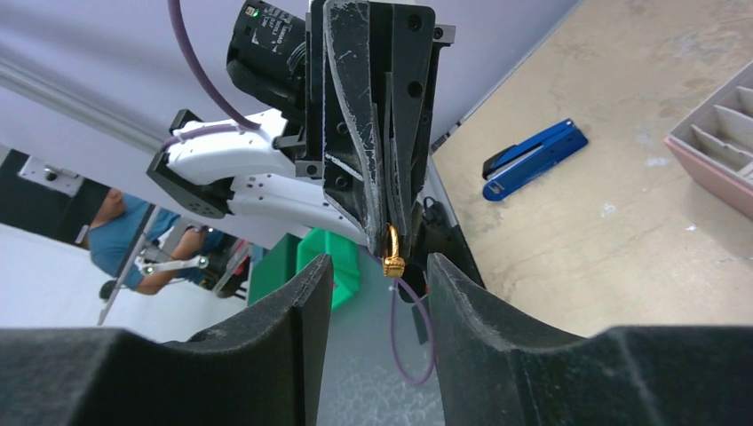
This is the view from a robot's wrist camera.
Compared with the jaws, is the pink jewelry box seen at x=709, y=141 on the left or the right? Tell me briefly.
For the pink jewelry box, it's right.

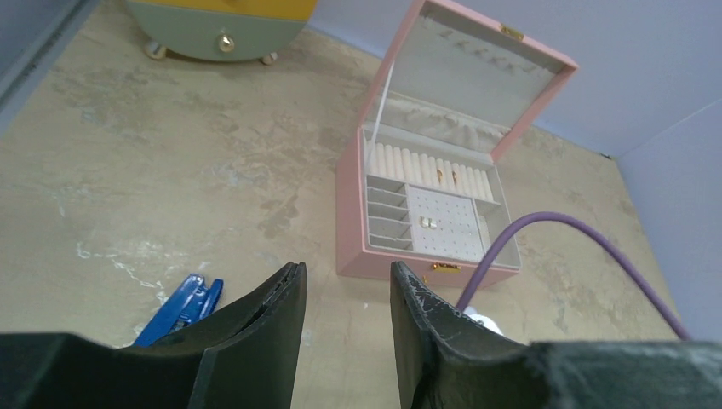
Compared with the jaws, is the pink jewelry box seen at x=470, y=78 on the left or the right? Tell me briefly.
For the pink jewelry box, it's right.

